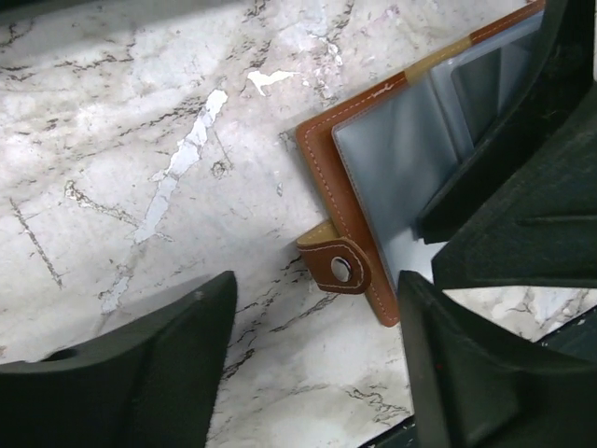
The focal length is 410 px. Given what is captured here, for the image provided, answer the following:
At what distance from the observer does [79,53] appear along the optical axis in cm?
14.0

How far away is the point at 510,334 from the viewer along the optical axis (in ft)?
0.273

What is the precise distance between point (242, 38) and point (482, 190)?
0.385 feet

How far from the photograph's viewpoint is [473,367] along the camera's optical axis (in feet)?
0.226

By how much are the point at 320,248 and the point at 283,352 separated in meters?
0.054

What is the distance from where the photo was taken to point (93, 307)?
0.150m

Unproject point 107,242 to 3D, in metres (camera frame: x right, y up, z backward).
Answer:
(-0.067, -0.006, -0.149)

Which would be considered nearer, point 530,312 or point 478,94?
point 478,94

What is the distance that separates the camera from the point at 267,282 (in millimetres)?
170

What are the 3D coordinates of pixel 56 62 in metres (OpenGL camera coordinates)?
(-0.078, 0.052, -0.138)

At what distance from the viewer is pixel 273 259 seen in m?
0.170

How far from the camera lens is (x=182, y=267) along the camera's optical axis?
0.158 m

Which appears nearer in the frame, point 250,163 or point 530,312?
point 250,163

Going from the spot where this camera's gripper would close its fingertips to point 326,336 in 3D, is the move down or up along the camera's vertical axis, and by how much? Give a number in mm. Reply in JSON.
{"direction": "down", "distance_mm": 31}

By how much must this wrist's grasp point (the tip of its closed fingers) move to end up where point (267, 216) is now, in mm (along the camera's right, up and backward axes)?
(-19, 24, -18)

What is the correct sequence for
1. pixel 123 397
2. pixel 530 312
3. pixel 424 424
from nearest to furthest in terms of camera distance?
pixel 123 397, pixel 424 424, pixel 530 312

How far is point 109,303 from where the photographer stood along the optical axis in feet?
0.496

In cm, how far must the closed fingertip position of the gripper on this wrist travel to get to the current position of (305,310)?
3.4

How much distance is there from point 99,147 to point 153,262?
4.4 centimetres

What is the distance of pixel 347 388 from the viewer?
18.9 centimetres

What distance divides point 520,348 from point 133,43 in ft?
0.489

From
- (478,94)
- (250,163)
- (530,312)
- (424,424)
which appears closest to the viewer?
(424,424)

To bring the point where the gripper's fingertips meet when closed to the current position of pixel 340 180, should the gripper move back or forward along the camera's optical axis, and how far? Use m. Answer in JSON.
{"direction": "forward", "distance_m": 0.019}

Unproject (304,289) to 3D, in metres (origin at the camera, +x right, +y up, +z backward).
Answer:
(0.003, -0.029, -0.176)

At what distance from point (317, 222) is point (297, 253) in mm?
16

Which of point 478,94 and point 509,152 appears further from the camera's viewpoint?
point 478,94
